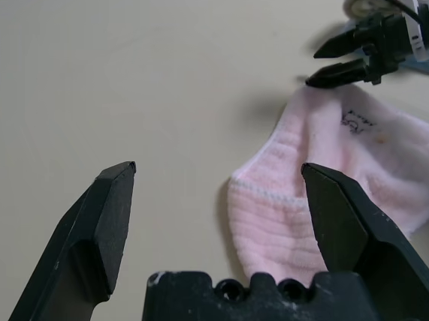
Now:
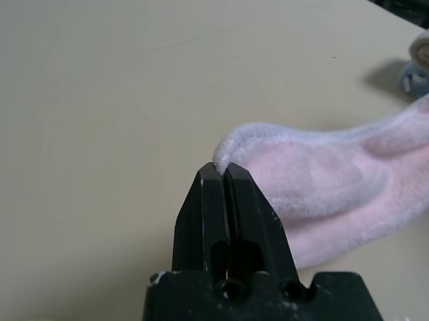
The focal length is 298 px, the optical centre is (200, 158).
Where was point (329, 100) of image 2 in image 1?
[273, 72]
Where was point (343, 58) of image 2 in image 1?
[283, 31]
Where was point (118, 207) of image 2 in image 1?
hidden
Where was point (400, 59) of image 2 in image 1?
[338, 21]
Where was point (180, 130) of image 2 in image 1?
[126, 130]
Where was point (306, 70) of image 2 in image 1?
[247, 49]
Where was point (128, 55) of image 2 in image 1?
[69, 70]
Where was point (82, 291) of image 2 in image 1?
hidden
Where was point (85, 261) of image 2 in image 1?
hidden
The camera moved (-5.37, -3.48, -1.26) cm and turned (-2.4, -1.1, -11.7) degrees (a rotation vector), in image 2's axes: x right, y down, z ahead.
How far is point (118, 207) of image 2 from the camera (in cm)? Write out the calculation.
Same point in image 1: hidden, so can't triangulate
Depth ≈ 33.4 cm
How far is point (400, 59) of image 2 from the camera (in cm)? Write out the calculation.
Same point in image 1: (338, 21)
Lens distortion: small
With the camera's turn undone = (338, 21) rotated by (2.4, 1.1, 11.7) degrees = (375, 37)
Parallax in x = 375 − 400 = -25 px
Pixels from centre = 375 − 200 = 175 px
Depth = (focal length × move right − pixels from centre × move ahead) / parallax = (298 × (-5.37) − 175 × (-1.26)) / (-25) = (-1600.26 − (-220.5)) / (-25) = -1379.76 / (-25) = 55.2 cm
